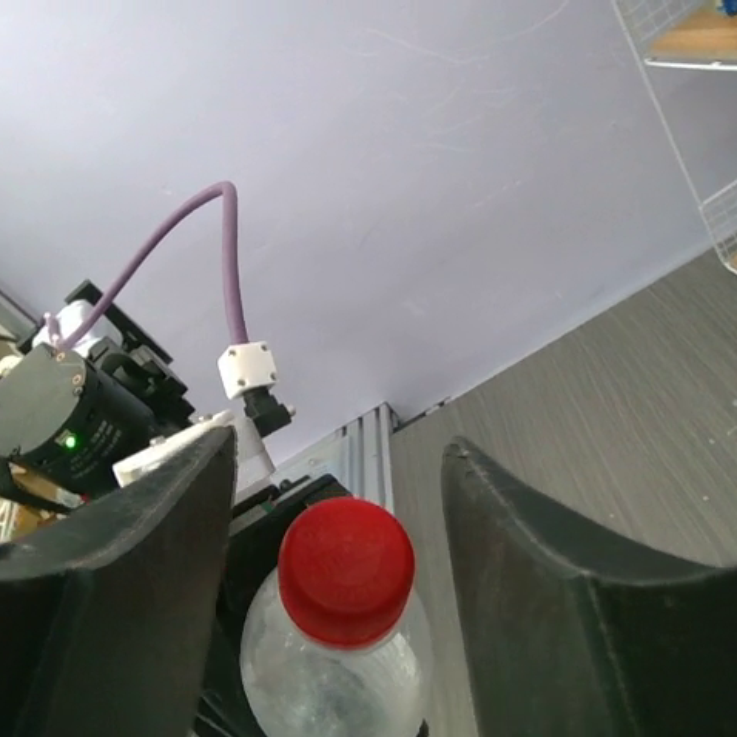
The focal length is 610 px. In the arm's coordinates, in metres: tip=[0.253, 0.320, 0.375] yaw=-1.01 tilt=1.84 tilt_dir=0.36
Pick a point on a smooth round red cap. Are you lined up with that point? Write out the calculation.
Smooth round red cap: pixel (346, 562)
Going straight down, the gripper lands: below the image
Offset right in the image ≈ -0.003 m
Offset up in the image ≈ -0.029 m (as if seen from straight overhead; perspective puts the point's pixel above the landing spot)
Image right, in the arm's axes = (cos(yaw), sin(yaw)) = (cos(-1.01), sin(-1.01)) = (0.532, -0.847)
Image up, in the arm's axes = (-sin(yaw), cos(yaw)) = (0.847, 0.532)
Move = offset right × image right + offset up × image up = -0.003 × (0.532, -0.847) + (-0.029) × (0.847, 0.532) = (-0.026, -0.013) m
New position = tip + move = (0.253, 0.320) + (-0.026, -0.013) = (0.227, 0.307) m
Length of the move = √((-0.026)² + (-0.013)²) = 0.029 m
Lined up (within 0.02 m)? 0.029 ≥ 0.02, so no
